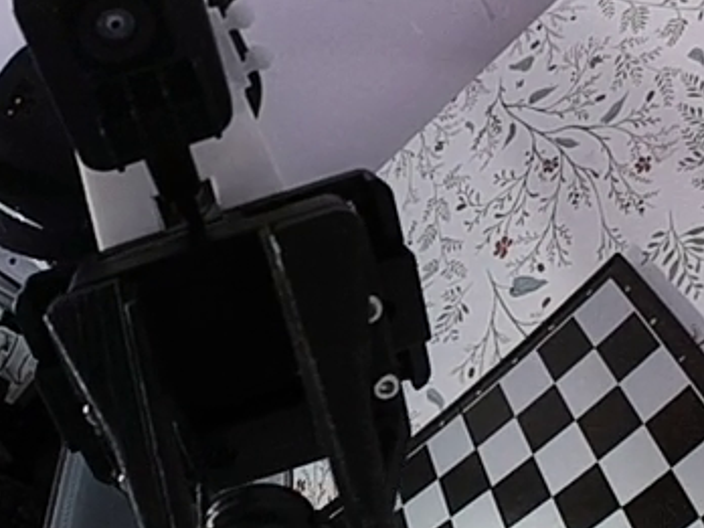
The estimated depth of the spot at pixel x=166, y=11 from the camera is 0.124 metres.
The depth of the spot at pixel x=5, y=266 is 0.815 metres.
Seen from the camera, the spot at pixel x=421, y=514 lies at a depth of 0.412 metres.
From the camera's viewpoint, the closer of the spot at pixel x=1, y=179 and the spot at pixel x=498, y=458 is the spot at pixel x=1, y=179.
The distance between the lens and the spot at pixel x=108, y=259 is 0.160 metres.
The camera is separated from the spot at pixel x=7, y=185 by 0.209 metres.
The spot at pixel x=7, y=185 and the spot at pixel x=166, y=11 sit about 0.119 metres from each other.
